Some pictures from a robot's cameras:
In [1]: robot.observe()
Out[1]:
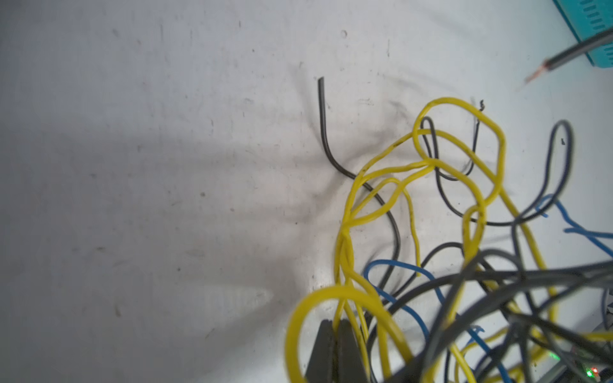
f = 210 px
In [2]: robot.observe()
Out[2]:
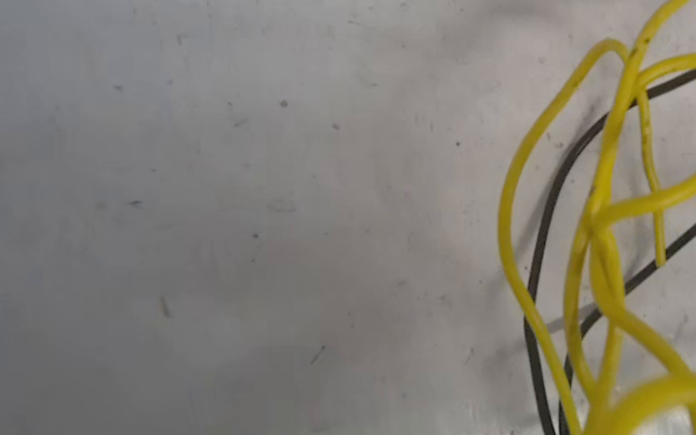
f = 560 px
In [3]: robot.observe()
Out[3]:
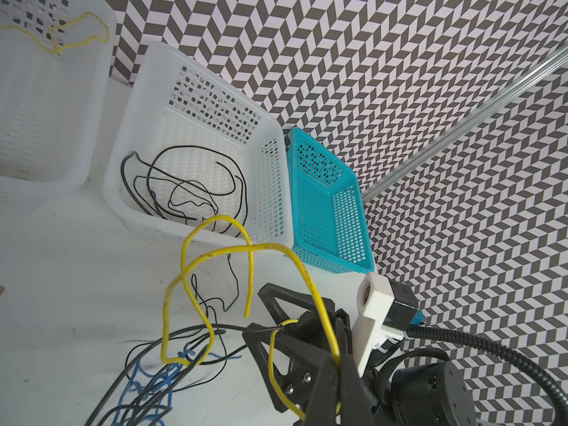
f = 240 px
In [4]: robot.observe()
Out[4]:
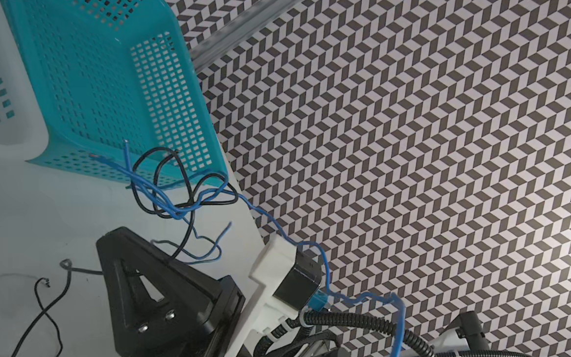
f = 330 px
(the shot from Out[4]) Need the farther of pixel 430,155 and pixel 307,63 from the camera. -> Pixel 307,63 is the more distant one.
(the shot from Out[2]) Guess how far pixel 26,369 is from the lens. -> 0.14 m.
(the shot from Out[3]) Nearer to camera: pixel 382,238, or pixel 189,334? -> Pixel 189,334 is nearer the lens.
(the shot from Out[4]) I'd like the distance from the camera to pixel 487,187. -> It's roughly 0.65 m from the lens.
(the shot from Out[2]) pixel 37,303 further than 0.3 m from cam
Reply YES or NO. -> NO.
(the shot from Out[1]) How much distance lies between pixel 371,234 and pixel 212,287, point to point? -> Estimated: 0.09 m.
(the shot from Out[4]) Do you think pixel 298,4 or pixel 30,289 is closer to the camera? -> Going with pixel 30,289.
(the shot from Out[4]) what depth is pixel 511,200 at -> 0.63 m or so.
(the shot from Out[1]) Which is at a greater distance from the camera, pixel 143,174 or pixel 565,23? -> My answer is pixel 565,23.
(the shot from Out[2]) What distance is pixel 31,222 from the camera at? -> Depth: 0.14 m.
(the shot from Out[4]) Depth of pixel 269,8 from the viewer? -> Its depth is about 0.88 m.
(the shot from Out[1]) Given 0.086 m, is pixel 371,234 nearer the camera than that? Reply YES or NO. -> NO.
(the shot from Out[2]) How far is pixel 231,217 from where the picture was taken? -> Around 0.14 m.
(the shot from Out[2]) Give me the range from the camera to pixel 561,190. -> Estimated at 0.14 m.
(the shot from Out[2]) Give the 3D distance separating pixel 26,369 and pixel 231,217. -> I'd say 0.04 m.
